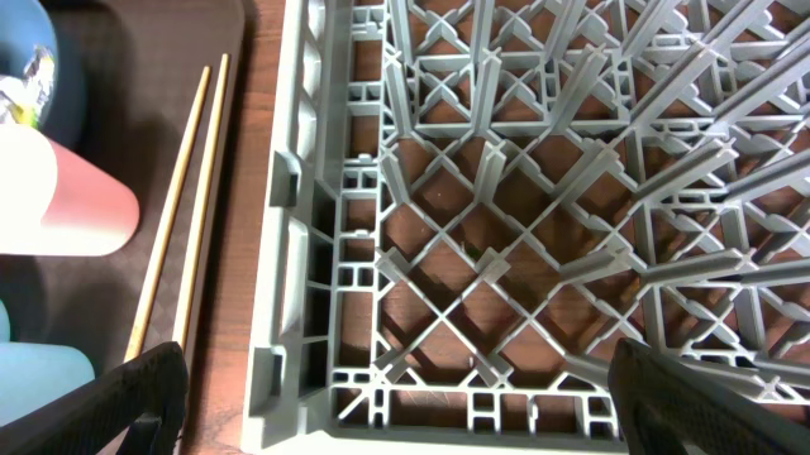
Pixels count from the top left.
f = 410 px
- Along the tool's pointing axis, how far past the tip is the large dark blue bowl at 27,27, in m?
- 0.304 m
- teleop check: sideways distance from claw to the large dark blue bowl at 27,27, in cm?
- 31.4 cm left
